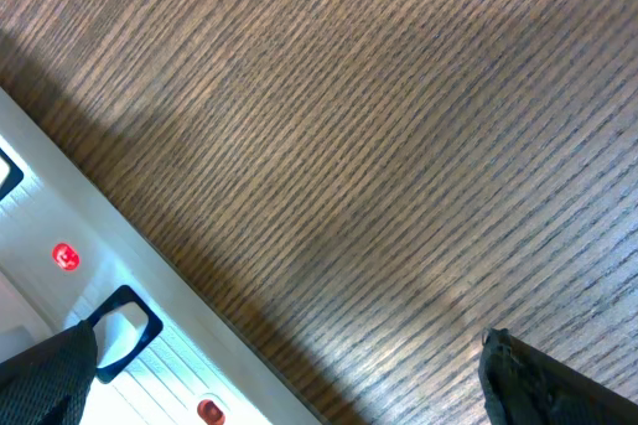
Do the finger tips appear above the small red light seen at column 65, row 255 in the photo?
no
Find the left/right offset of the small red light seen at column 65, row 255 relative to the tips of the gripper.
5.7 centimeters to the left
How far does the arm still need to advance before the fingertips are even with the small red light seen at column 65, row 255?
1.5 centimeters
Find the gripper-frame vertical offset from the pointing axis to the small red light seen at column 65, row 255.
1.6 centimeters up
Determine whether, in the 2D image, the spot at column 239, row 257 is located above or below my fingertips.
above
